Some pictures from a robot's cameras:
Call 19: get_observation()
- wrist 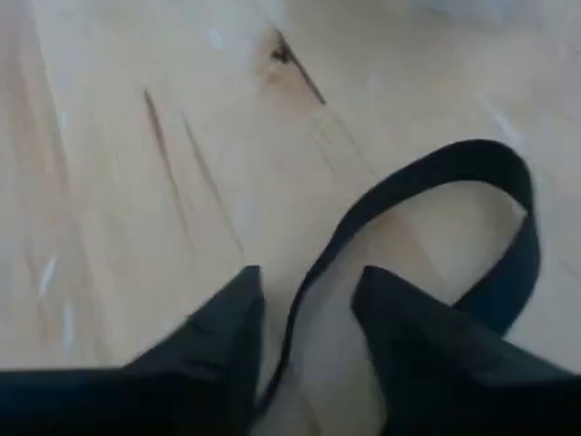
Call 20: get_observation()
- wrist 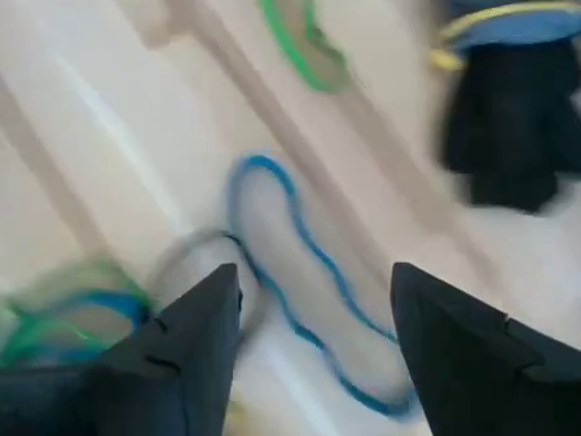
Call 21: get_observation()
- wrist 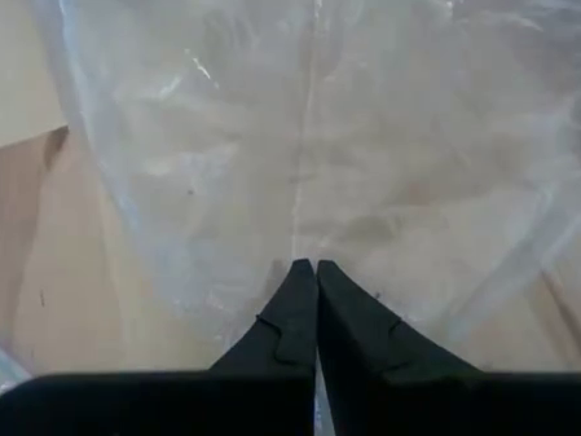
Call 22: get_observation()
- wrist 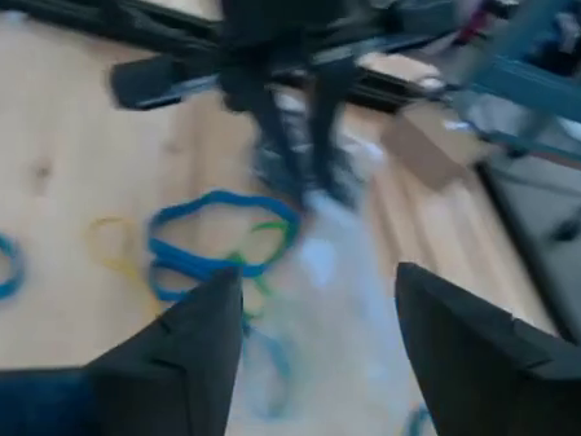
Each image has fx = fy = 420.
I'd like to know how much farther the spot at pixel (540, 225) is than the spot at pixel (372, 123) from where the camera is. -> 1.558 m
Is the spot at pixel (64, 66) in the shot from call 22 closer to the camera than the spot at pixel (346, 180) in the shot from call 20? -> No
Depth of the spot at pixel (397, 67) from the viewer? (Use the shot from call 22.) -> 0.718 m
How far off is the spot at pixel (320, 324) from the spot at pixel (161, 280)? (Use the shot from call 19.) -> 0.040 m
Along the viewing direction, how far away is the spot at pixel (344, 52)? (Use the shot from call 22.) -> 0.220 m
